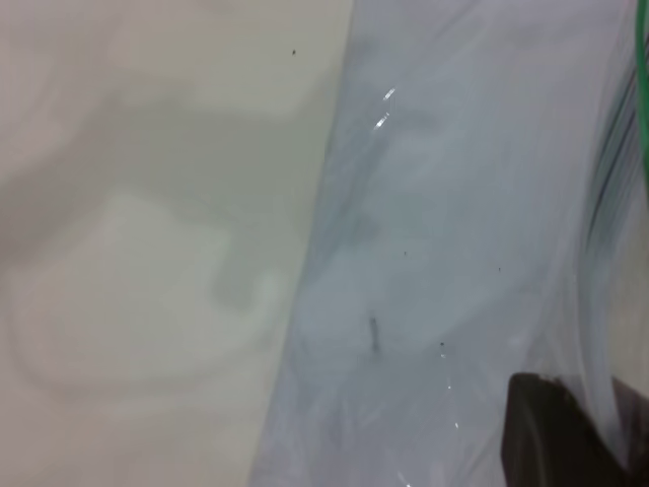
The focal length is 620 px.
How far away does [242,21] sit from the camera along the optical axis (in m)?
0.402

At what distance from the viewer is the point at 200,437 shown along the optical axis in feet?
0.998

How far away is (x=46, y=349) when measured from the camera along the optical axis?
0.361 metres

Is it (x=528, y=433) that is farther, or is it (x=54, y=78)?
(x=54, y=78)

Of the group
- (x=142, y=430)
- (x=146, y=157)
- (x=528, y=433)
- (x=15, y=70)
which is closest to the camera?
(x=528, y=433)

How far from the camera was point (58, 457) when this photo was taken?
1.081 ft

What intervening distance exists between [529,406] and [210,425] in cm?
22.3

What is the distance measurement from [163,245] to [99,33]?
0.652ft

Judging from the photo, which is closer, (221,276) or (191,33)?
(221,276)

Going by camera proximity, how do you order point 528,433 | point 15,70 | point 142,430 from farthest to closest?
point 15,70, point 142,430, point 528,433

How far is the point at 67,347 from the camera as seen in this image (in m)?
0.357

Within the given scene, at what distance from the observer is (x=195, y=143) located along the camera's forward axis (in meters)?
0.377

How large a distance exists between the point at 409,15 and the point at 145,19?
0.662 feet

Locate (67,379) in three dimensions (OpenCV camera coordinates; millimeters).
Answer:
(-141, 74, 349)

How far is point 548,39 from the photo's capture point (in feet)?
0.918

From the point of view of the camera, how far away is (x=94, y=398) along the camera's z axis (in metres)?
0.338

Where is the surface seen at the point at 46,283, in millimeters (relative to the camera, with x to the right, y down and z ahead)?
(-167, 21, 381)

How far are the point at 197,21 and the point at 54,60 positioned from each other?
12.7cm

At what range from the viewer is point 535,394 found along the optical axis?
114 mm

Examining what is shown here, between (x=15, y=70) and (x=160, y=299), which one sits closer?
(x=160, y=299)

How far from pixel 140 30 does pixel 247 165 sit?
0.531 feet

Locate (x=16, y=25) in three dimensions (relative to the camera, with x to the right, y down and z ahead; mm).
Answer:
(-247, -183, 509)

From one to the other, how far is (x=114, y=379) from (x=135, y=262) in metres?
0.068
